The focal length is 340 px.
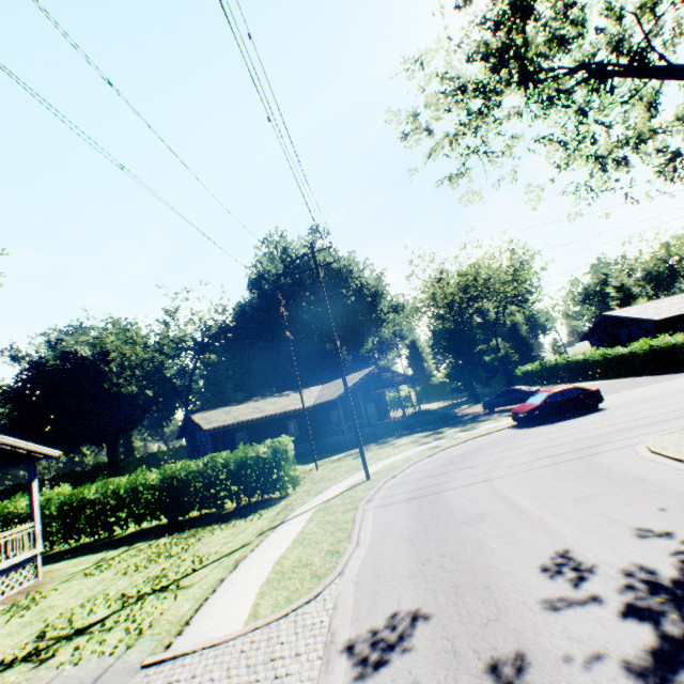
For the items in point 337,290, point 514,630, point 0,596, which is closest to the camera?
point 514,630

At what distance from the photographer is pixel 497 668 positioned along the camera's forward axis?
4.14m

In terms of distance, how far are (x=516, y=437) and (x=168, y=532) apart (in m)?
17.0

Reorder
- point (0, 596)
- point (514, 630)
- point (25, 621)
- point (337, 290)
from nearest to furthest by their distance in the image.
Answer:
point (514, 630), point (25, 621), point (0, 596), point (337, 290)

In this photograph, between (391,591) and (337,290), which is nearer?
(391,591)

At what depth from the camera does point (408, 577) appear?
6.65m

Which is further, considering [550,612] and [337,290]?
[337,290]

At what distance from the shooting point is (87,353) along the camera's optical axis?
180 feet

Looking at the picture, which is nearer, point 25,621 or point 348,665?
point 348,665

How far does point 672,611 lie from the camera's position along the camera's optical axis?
171 inches

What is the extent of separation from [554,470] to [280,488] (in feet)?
37.3

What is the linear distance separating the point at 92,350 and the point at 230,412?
3923 centimetres

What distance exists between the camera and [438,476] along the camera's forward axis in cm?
1351

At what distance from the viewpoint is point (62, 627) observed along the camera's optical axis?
813 cm

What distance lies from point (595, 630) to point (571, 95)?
19833 mm

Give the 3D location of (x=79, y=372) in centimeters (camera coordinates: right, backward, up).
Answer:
(-4323, -5634, -502)

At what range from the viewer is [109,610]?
8.56 m

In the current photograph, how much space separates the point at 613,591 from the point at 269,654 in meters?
5.24

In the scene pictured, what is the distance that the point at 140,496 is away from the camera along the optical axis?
55.0ft

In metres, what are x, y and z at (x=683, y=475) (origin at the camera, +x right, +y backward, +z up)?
(8.25, -8.27, -3.22)

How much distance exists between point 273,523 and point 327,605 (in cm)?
654

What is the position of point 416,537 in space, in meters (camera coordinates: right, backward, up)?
(1.83, -8.44, -4.81)

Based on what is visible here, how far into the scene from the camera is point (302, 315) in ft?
160
